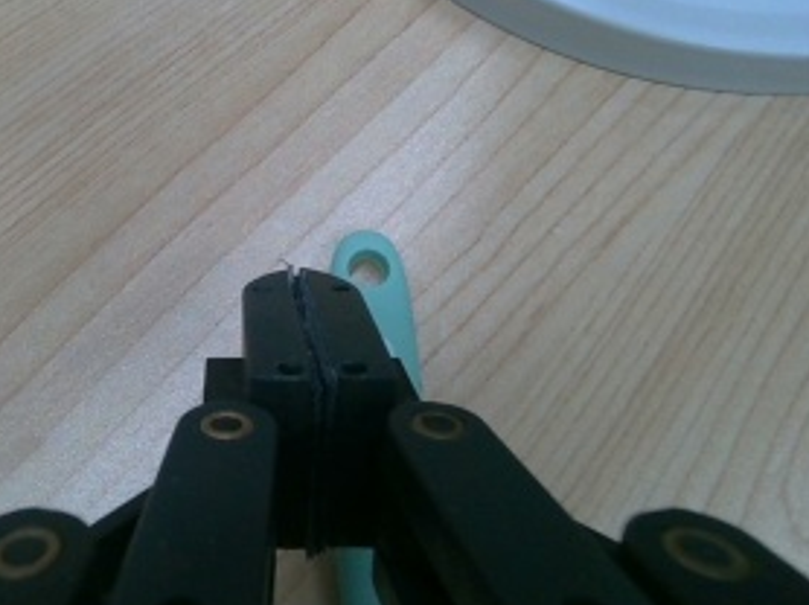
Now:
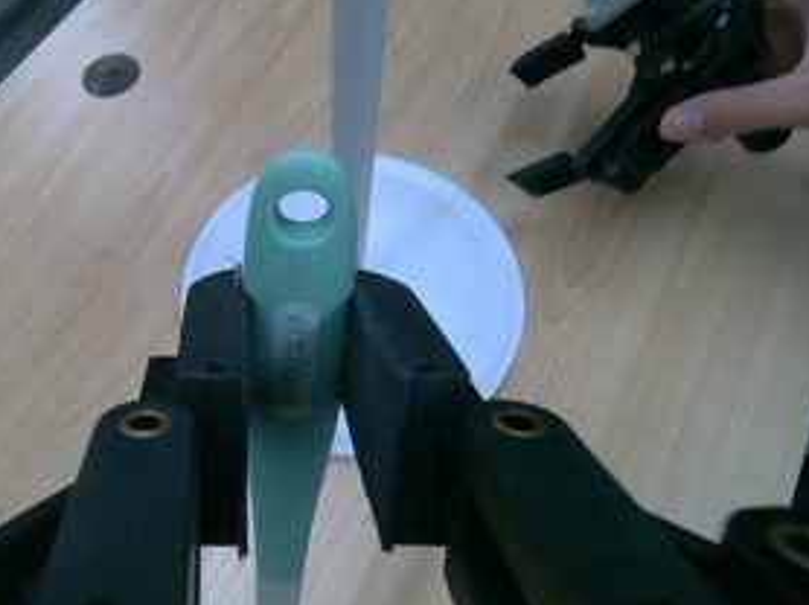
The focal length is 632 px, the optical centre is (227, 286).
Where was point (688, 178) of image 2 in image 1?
out of view
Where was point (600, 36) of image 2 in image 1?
out of view
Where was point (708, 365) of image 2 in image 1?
out of view
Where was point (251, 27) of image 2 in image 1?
out of view
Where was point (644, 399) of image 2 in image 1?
out of view
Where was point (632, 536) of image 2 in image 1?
on the gripper
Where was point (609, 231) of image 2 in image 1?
out of view
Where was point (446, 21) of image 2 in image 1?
out of view
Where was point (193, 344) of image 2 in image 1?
on the gripper
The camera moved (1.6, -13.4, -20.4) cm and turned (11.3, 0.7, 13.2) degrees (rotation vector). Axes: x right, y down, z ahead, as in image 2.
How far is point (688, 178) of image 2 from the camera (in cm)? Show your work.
Same point in image 1: out of view, so can't triangulate
Estimated depth ≈ 40.4 cm
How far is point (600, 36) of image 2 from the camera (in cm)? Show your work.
Same point in image 1: out of view, so can't triangulate
Estimated depth ≈ 33.8 cm
